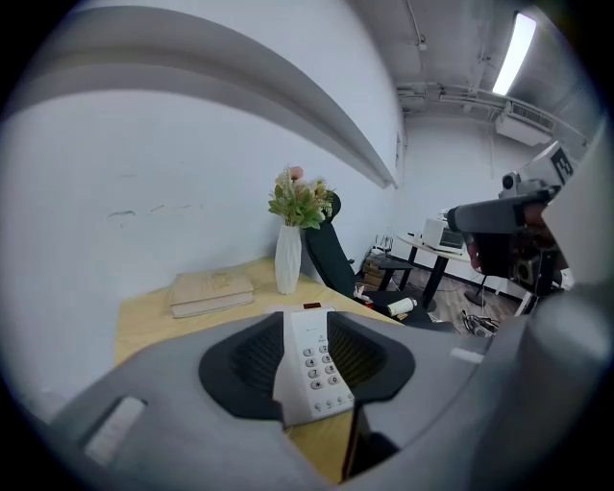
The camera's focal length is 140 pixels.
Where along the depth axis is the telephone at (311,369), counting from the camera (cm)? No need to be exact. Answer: 20 centimeters
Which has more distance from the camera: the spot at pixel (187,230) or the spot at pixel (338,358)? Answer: The spot at pixel (187,230)
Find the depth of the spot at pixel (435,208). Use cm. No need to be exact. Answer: 226 centimeters
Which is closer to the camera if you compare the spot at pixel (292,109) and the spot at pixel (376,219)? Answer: The spot at pixel (292,109)
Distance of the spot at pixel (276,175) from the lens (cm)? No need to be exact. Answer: 59 centimeters
